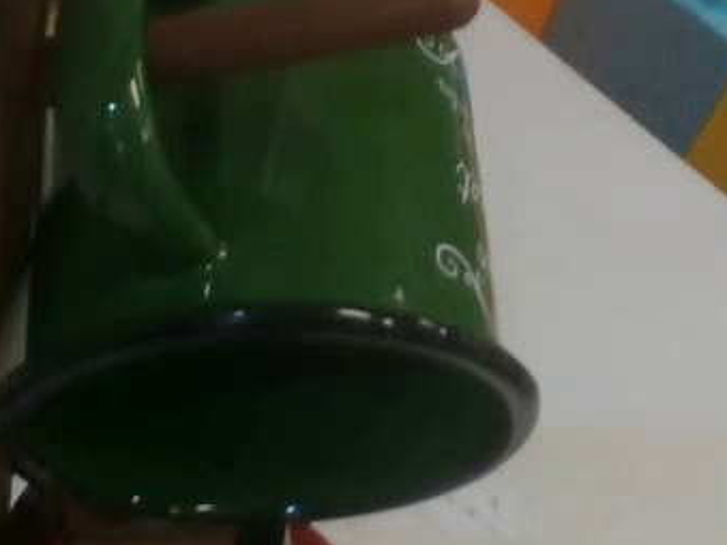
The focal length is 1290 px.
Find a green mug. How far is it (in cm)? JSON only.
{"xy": [262, 301], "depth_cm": 18.1}
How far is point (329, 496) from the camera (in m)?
0.239
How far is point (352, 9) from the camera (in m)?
0.165
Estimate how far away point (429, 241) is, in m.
0.199
